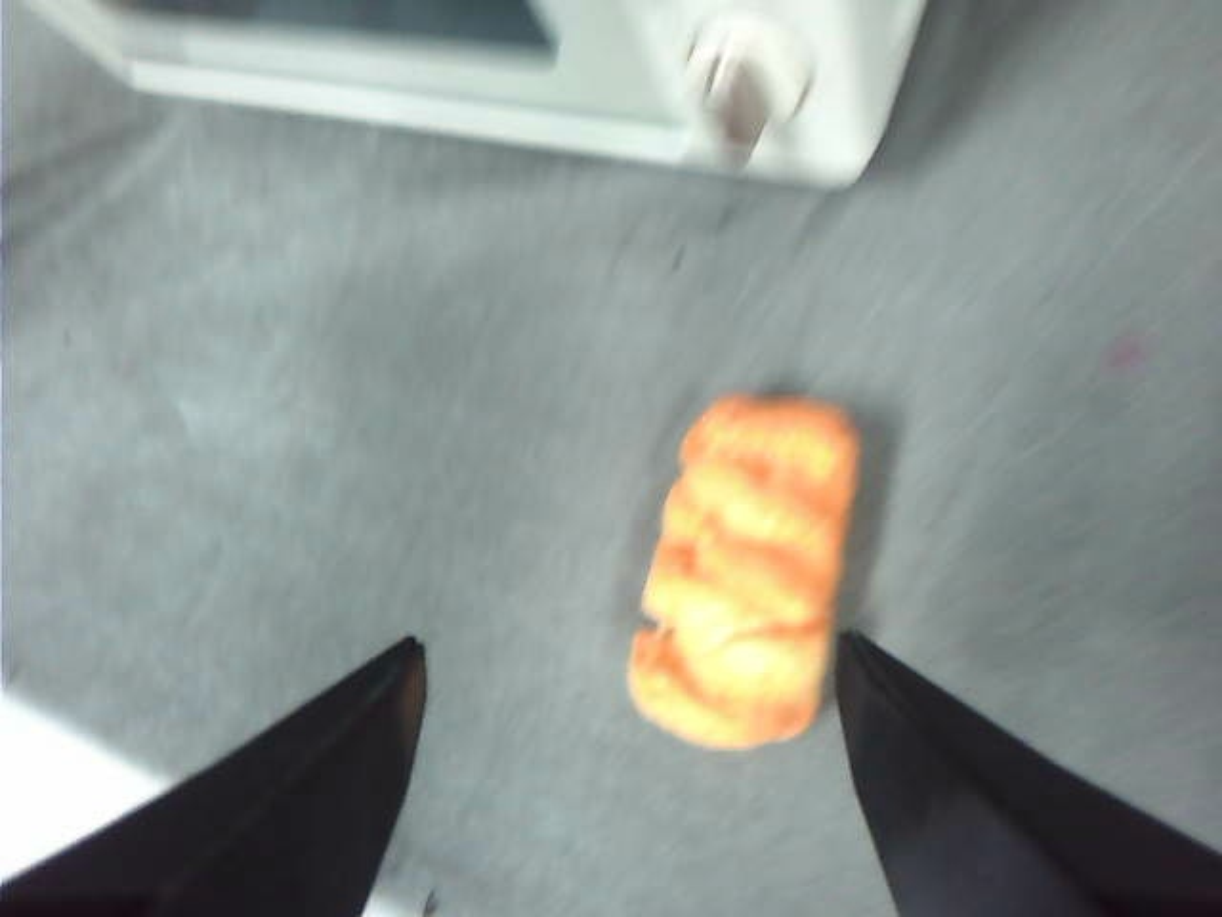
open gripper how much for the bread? 5.6 cm.
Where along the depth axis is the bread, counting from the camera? 24.7 cm.
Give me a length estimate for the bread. 10.8 cm.
